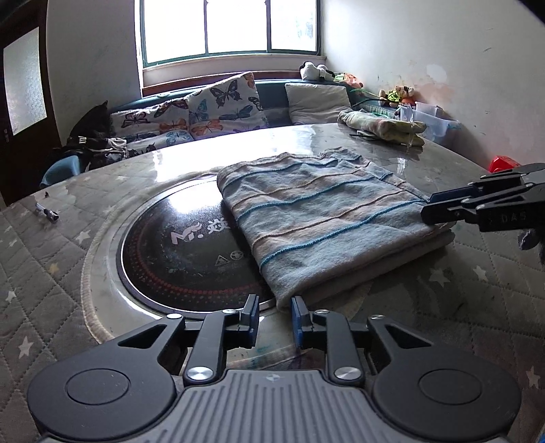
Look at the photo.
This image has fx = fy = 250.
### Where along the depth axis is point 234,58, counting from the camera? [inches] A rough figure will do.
Depth: 84 in.

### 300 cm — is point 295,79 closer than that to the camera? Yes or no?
Yes.

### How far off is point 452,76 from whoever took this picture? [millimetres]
Maybe 1235 mm.

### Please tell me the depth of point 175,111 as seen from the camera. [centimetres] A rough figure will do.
Maybe 155 cm.

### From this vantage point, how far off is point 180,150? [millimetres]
476 mm from the camera.

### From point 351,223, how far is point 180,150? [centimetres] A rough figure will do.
Roughly 41 cm.

